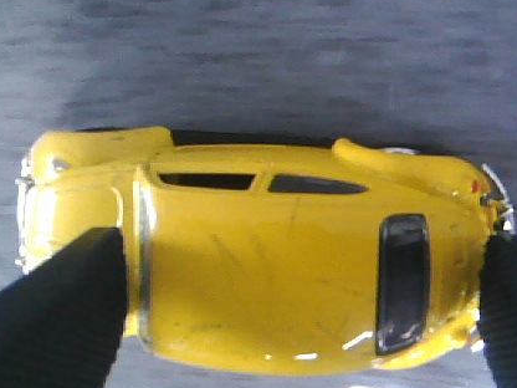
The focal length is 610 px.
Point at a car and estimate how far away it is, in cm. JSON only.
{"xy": [282, 254], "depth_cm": 10.8}
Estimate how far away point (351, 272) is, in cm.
10.8
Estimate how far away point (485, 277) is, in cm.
11.7
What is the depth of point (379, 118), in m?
0.14
